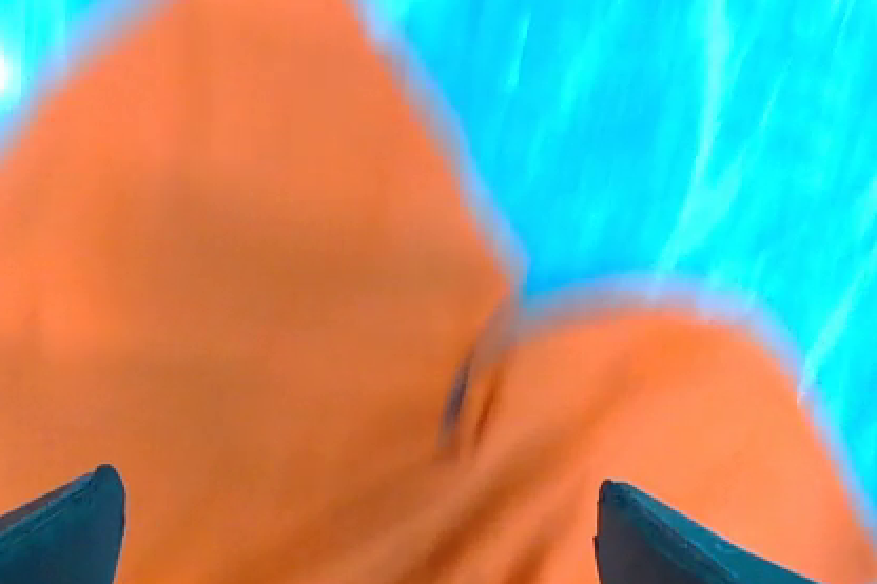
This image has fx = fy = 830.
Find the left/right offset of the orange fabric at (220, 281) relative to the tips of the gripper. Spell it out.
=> left: fifty millimetres
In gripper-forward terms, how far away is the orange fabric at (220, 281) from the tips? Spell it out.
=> one hundred fifteen millimetres
